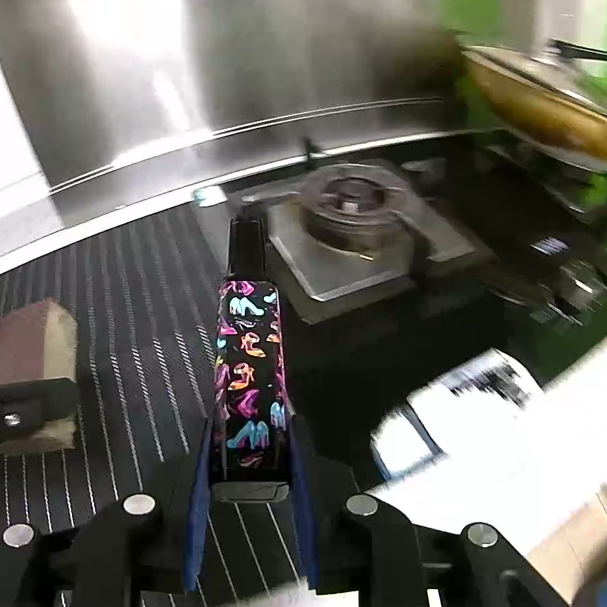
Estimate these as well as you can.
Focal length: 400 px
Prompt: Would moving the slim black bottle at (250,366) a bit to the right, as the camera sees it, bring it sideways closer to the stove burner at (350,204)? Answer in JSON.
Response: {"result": "yes"}

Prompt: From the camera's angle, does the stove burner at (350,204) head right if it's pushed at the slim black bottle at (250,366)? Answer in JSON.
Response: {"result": "no"}

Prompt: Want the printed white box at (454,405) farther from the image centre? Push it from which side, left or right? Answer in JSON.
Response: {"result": "left"}

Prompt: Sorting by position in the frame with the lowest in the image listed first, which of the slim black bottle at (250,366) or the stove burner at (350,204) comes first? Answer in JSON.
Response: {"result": "the slim black bottle"}

